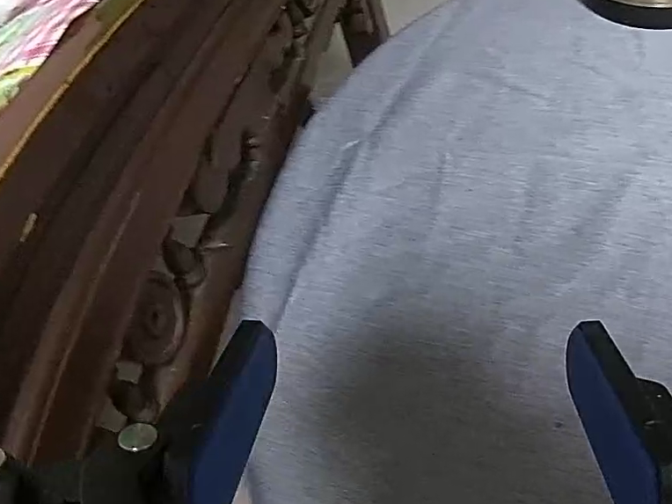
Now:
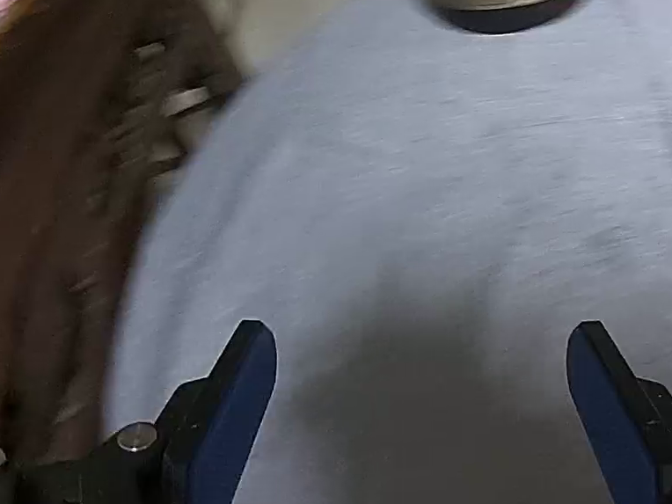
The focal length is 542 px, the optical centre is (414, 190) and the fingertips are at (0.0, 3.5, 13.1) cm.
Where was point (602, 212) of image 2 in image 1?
out of view
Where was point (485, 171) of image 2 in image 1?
[613, 122]
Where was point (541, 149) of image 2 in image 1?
[659, 114]
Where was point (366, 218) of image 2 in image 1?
[515, 138]
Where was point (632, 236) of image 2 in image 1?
out of view
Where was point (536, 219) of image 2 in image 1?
[650, 160]
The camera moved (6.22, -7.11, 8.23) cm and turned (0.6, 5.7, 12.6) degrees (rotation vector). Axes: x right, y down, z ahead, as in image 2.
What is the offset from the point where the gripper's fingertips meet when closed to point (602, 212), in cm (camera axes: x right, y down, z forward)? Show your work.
In image 1: out of view, so can't triangulate
Depth by eye ~ 31.8 cm
Right of the camera ~ 11.6 cm
Down from the camera ~ 1.3 cm
Offset = (right, down, depth) - fingertips = (11.6, 1.3, 31.8) - (0.0, 3.5, 13.1) = (11.6, -2.2, 18.7) cm
If I closed now, would that point be between the fingertips? no
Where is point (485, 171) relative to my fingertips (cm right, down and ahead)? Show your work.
In image 1: (613, 122)
Lens distortion: too large to triangulate
Depth by eye ~ 36.7 cm
Right of the camera = (x - centre x) * depth / focal length = (485 - 414) * 36.7 / 542 = 4.8 cm
Down from the camera = (y - centre y) * depth / focal length = (171 - 190) * 36.7 / 542 = -1.3 cm
Offset = (right, down, depth) - fingertips = (4.8, -1.3, 36.7) - (0.0, 3.5, 13.1) = (4.8, -4.8, 23.6) cm
If I closed now, would that point be between the fingertips? no
